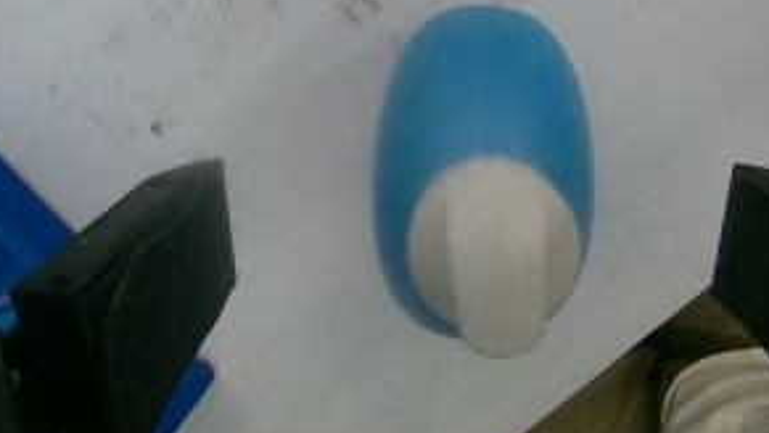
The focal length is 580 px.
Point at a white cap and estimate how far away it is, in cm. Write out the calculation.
Location: (495, 241)
Edges: (431, 187), (555, 310)
Size in the image = √((555 - 431)² + (310 - 187)²) = 175 px
Physical size ≈ 3.2 cm
Distance = focal length × physical size / size in the image = 580 × 3.2 / 175 = 10.6 cm
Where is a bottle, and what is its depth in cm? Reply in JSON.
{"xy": [482, 194], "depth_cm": 10.4}
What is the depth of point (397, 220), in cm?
11.9
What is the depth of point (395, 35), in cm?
28.9
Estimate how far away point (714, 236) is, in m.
0.299
